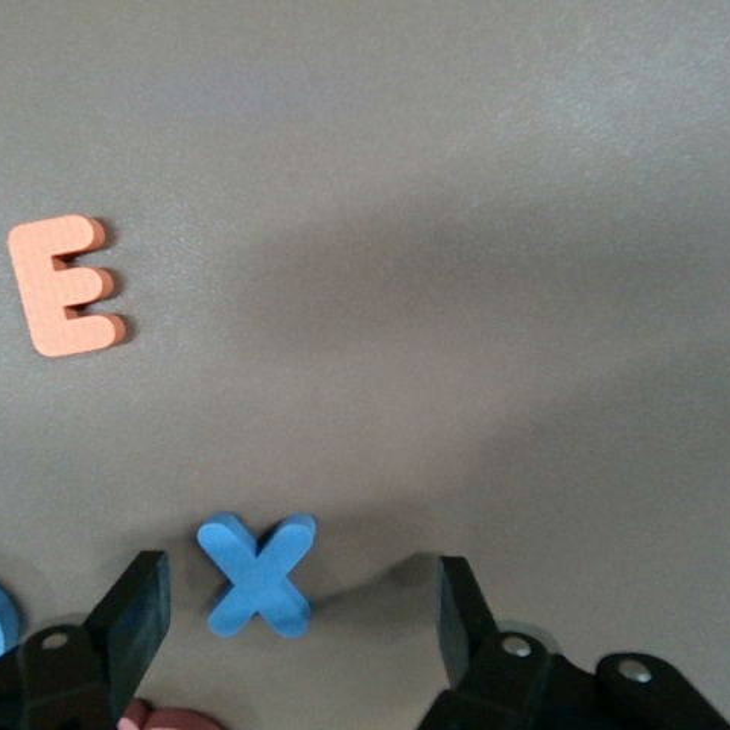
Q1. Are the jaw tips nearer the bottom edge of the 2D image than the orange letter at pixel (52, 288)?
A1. yes

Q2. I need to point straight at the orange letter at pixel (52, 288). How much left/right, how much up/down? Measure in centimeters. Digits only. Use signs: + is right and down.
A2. (-5.7, -8.4)

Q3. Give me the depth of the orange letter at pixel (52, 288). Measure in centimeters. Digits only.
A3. 13.8

